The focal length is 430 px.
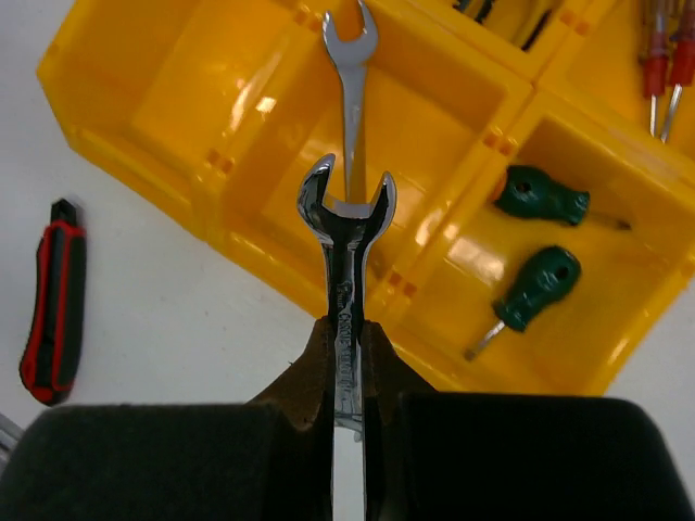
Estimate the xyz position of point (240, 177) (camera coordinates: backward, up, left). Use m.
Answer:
(-0.243, 0.049, 0.064)

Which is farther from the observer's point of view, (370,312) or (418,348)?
(418,348)

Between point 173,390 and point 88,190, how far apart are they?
0.548 feet

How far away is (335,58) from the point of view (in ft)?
0.748

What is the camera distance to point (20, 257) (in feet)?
1.097

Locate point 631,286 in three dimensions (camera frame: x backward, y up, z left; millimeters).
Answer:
(-238, -13, -157)

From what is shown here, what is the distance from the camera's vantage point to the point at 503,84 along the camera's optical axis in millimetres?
216

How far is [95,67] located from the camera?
261mm

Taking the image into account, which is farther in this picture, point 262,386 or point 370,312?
point 262,386

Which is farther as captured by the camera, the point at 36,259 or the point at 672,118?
the point at 36,259

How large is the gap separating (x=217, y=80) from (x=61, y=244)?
0.168 m

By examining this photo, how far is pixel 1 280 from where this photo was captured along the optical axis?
337 millimetres

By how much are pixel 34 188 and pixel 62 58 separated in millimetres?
134

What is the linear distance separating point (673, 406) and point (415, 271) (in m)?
0.221

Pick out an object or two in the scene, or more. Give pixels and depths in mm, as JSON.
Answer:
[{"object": "bright yellow plastic tray", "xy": [141, 119], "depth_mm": 313}]

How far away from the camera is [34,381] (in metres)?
0.322

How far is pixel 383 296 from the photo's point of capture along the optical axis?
229mm

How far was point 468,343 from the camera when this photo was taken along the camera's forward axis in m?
0.299
